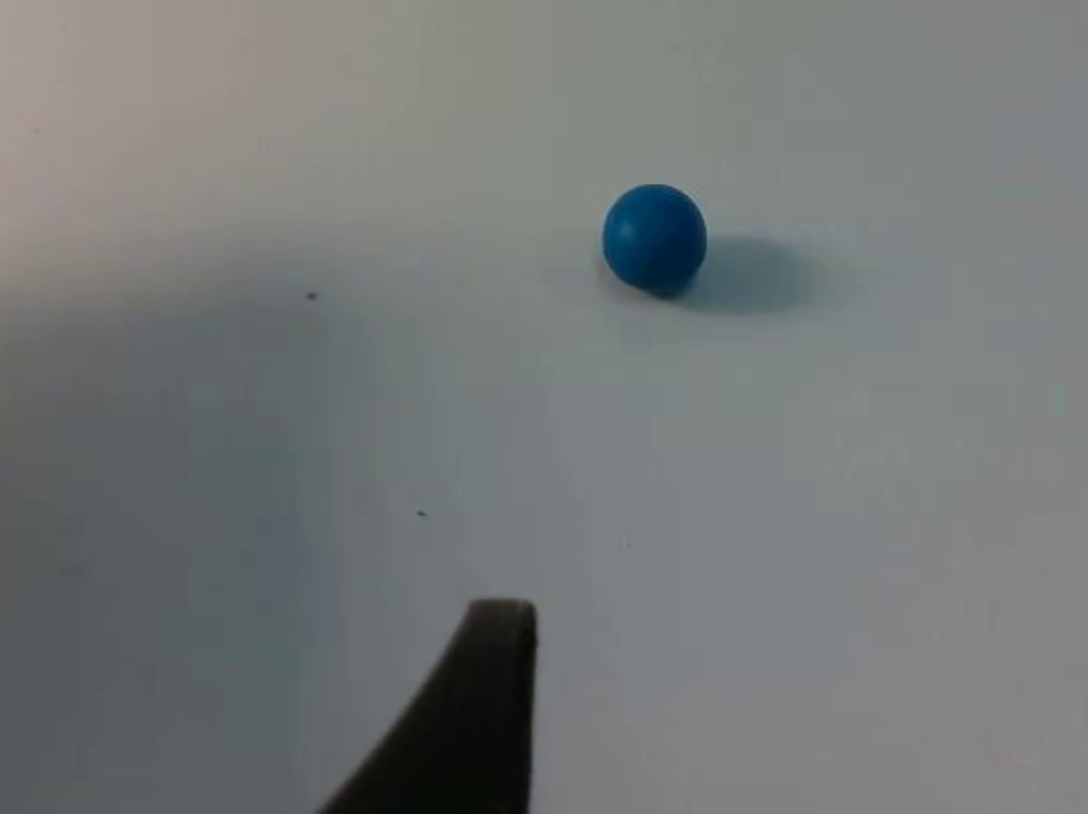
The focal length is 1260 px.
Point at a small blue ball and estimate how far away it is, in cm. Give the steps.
Pixel: (651, 239)
Edges: (653, 185), (653, 295)
Span in the image = 295 − 185 = 110 px
True span ≈ 4.4 cm
Depth = focal length × true span / span in the image = 1260 × 4.4 / 110 = 50.4 cm
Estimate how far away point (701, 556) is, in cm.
43.9
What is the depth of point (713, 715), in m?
0.401
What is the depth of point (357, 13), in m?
0.652
